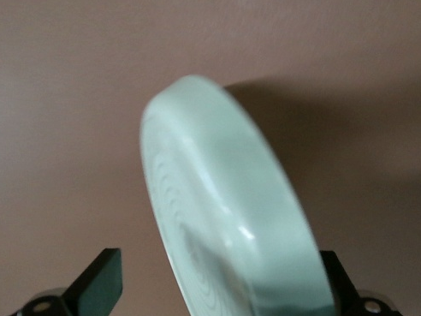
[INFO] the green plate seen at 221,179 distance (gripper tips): 7 centimetres
